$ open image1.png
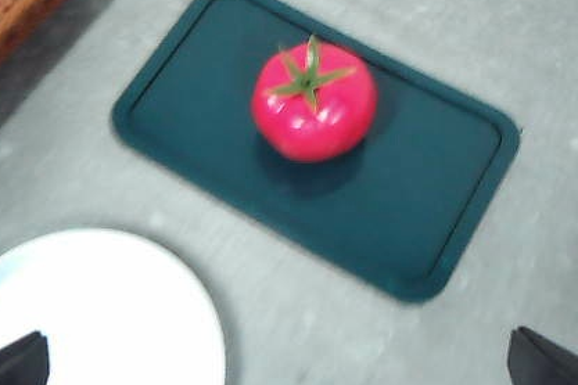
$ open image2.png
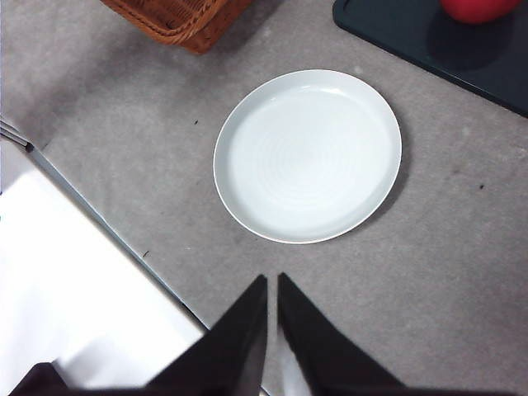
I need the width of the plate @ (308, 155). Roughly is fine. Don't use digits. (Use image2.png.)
One hundred eighty-four millimetres.
